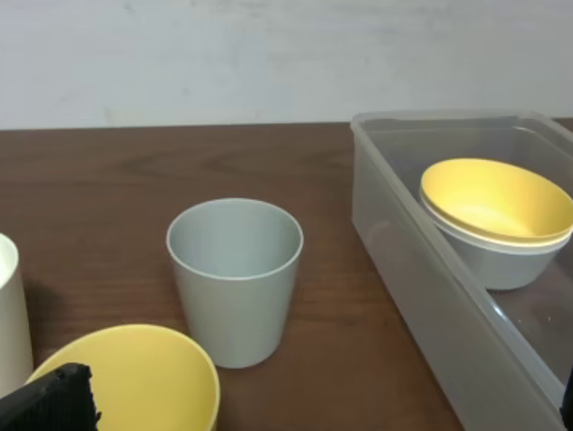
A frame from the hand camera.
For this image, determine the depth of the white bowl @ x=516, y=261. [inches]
13.5

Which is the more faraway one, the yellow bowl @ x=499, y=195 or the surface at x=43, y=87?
surface at x=43, y=87

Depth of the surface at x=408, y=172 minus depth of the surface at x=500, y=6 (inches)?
-5.5

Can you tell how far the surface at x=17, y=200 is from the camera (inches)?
17.9

